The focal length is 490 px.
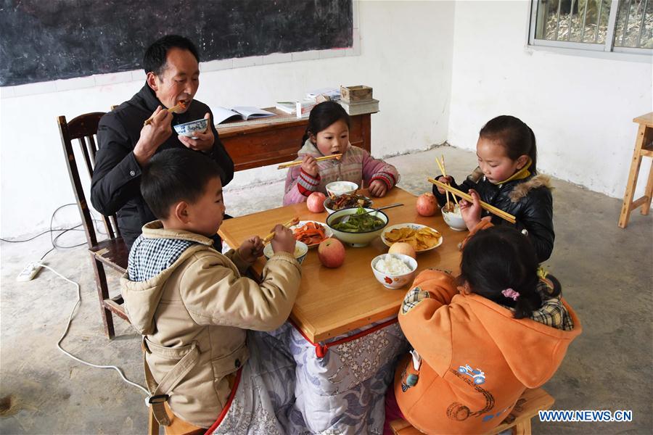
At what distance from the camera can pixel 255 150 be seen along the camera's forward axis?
2838 mm

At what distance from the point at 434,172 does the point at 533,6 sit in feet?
5.20

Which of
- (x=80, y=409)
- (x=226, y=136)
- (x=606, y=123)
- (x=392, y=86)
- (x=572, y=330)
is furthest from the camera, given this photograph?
(x=392, y=86)

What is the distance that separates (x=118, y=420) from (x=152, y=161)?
121 cm

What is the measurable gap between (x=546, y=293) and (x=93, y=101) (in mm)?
3388

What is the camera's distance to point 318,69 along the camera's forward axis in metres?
4.28

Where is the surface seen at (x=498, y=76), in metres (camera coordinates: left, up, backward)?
(-1.60, 1.31, -4.52)

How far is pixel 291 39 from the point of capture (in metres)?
4.08

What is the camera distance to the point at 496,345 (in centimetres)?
116

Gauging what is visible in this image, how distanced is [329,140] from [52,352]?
5.54 ft

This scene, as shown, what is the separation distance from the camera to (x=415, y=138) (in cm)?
509

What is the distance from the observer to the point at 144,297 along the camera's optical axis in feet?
3.93

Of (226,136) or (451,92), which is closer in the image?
(226,136)

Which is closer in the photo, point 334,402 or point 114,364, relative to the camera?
point 334,402

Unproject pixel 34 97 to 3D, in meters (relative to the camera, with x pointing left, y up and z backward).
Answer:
(2.01, 0.83, -3.35)

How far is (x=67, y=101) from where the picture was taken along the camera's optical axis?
346 cm

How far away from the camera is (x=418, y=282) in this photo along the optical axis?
4.37ft

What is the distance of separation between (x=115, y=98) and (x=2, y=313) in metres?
1.69

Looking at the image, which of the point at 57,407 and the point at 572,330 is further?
the point at 57,407

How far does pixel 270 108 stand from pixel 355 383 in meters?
2.32

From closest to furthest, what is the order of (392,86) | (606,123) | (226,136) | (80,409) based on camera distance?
(80,409) → (226,136) → (606,123) → (392,86)

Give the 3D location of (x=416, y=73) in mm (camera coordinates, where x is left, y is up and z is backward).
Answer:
(-884, 1421, -4816)

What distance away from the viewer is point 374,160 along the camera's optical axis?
2273 mm
